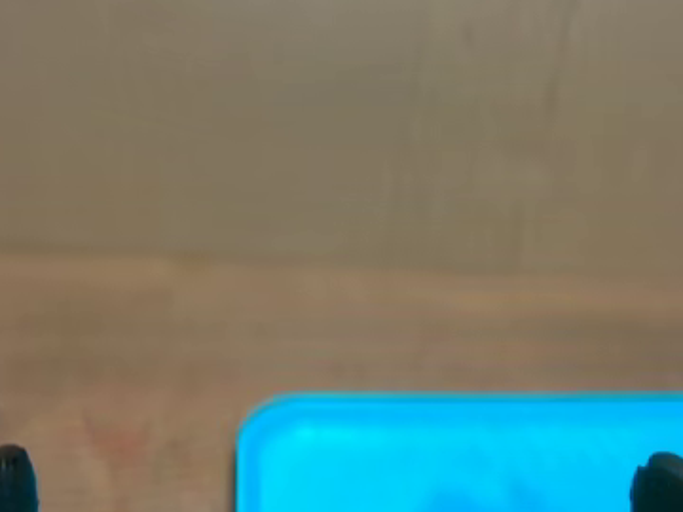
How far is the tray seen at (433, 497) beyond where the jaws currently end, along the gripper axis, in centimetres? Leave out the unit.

20.4

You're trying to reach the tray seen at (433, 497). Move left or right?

right

